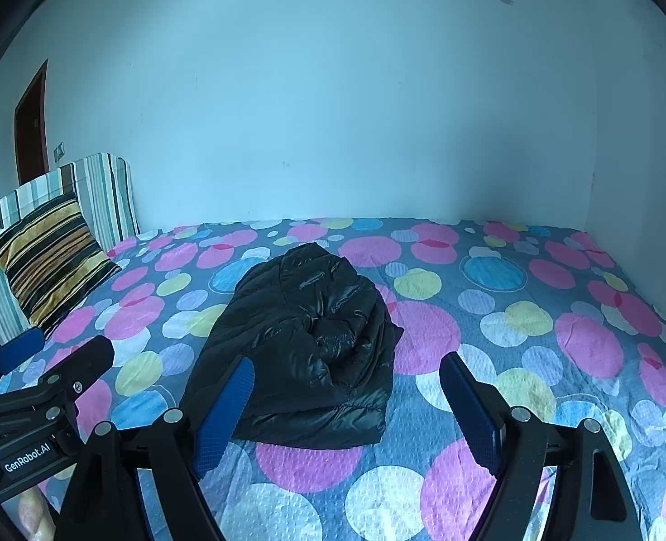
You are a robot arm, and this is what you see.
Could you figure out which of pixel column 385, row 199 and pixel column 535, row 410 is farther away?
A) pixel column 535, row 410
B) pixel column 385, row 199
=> B)
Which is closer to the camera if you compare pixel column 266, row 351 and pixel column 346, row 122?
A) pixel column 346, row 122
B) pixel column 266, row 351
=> B)
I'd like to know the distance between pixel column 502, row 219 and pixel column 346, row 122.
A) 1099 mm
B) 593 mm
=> B)
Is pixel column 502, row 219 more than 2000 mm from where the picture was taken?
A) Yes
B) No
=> B)
